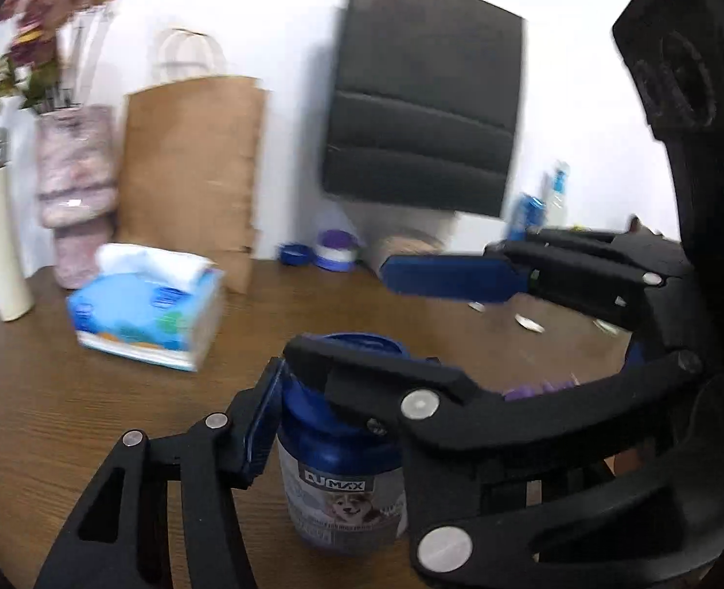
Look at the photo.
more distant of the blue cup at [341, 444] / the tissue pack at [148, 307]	The tissue pack.
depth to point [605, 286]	0.07 meters.
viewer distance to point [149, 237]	0.31 meters.
